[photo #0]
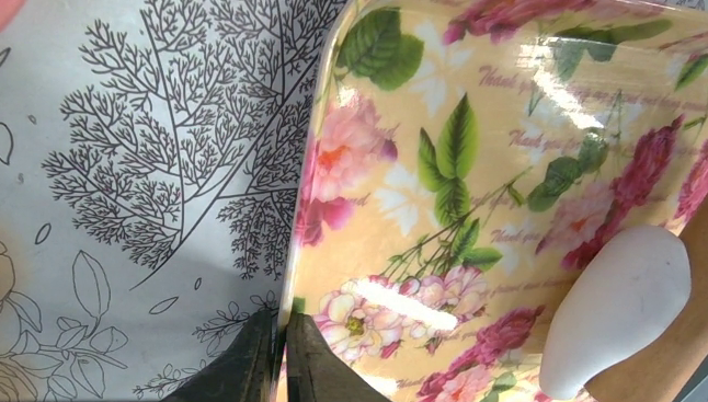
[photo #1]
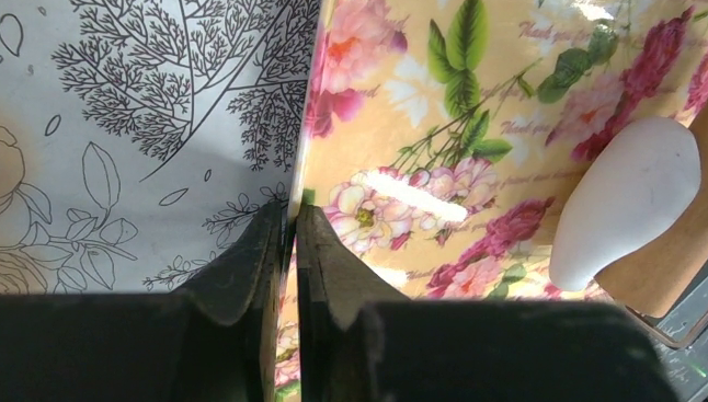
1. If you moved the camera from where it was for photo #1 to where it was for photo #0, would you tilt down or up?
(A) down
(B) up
(B) up
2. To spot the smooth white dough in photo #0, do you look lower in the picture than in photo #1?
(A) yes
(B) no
(A) yes
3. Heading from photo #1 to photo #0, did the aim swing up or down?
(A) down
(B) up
(B) up
